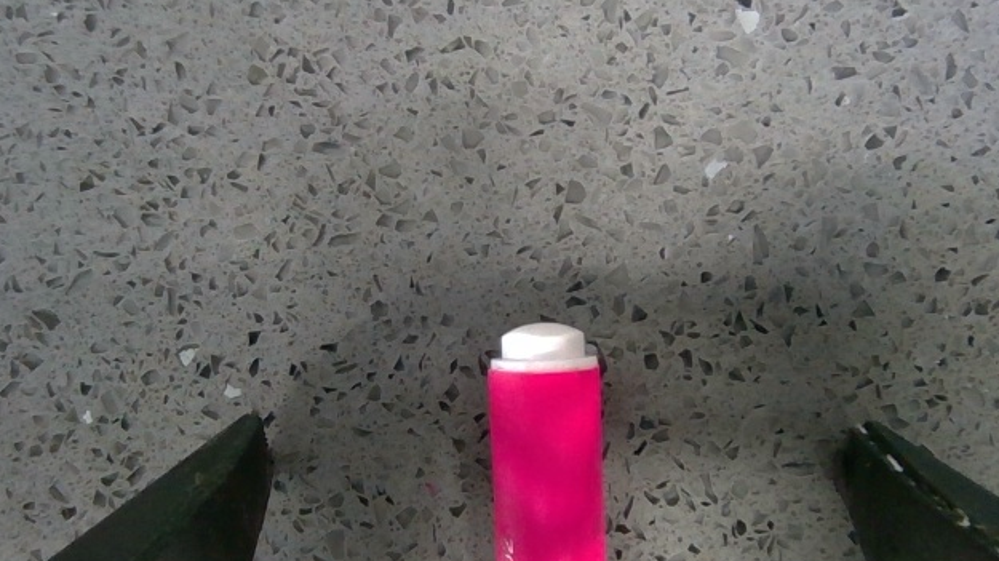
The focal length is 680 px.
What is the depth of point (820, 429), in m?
0.10
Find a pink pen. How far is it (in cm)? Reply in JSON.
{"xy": [544, 370], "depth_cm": 8.9}
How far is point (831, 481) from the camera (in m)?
0.10
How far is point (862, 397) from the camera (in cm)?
9.8
